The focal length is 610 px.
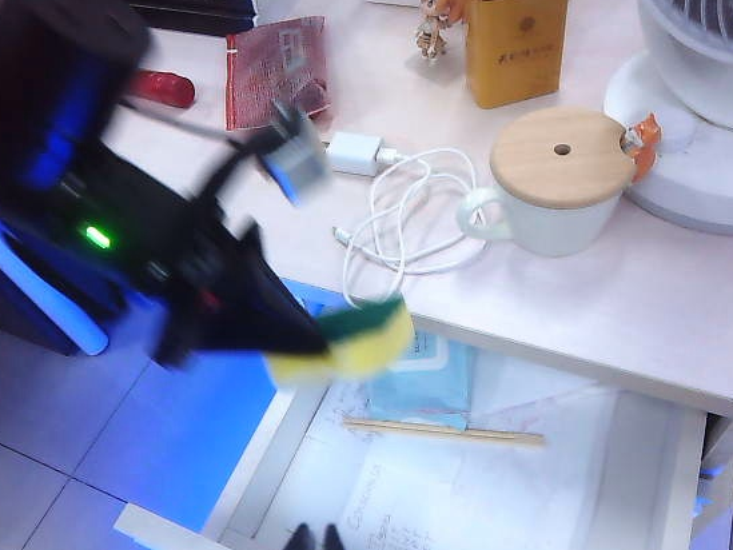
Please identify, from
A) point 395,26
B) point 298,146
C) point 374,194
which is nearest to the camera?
point 298,146

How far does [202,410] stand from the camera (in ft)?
4.271

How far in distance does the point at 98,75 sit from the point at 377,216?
324 mm

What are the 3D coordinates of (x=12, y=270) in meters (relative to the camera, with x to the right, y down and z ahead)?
(-0.691, -0.009, 1.200)

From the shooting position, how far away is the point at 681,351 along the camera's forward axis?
0.431 metres

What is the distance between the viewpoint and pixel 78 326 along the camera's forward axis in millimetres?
1374

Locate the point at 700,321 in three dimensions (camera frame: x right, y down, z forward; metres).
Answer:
(0.244, 0.034, 0.443)

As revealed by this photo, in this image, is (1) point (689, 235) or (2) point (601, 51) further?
(2) point (601, 51)

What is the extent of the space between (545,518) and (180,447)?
915 mm

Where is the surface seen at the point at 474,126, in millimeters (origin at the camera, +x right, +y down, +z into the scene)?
(108, -148, 610)

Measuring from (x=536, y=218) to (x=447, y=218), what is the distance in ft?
0.340

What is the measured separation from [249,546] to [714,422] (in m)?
0.405

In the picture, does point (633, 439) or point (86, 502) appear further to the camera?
point (86, 502)

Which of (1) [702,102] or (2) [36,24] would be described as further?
(1) [702,102]

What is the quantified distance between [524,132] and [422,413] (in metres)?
0.286

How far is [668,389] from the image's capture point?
42.5 cm

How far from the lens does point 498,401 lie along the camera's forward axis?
0.603 metres

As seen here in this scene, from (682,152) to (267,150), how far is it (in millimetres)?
351

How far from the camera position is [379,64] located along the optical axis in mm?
695

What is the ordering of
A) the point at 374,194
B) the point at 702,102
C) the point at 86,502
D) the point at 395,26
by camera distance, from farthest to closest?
the point at 86,502
the point at 395,26
the point at 374,194
the point at 702,102

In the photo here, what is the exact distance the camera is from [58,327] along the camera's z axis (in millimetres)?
1370

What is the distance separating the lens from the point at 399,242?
1.739ft

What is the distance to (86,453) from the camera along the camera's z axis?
4.236 feet
